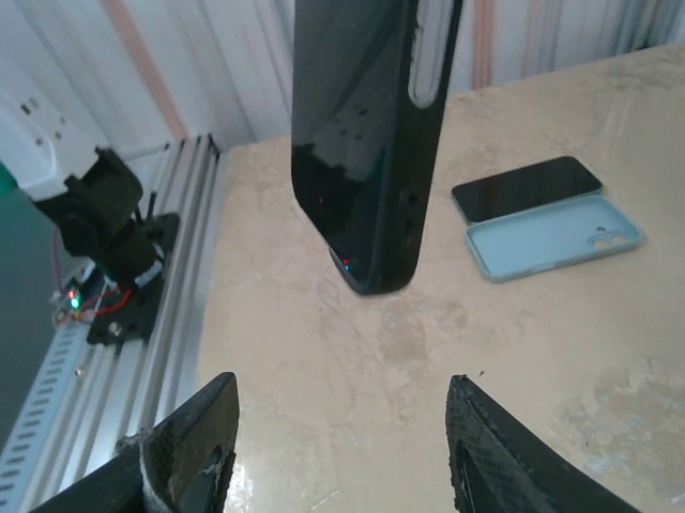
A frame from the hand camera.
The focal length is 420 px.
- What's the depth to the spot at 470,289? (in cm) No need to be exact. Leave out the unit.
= 40
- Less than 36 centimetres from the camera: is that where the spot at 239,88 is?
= nope
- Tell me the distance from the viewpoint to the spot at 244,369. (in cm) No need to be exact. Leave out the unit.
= 39
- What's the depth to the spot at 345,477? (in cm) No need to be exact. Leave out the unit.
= 31
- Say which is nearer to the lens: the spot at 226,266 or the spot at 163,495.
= spot at 163,495
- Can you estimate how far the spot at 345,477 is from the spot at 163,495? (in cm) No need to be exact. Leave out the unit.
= 28
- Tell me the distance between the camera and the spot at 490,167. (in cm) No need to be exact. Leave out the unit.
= 51
